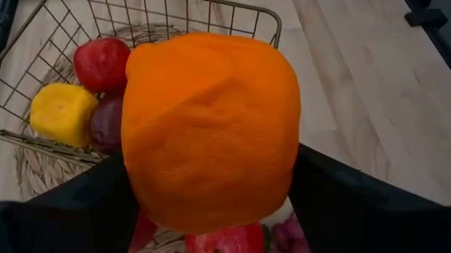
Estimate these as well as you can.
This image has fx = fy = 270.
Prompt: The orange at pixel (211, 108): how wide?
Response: 5.4 cm

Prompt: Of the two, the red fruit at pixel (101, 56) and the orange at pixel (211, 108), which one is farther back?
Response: the red fruit

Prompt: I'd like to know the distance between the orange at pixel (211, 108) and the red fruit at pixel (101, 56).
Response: 30.4 cm

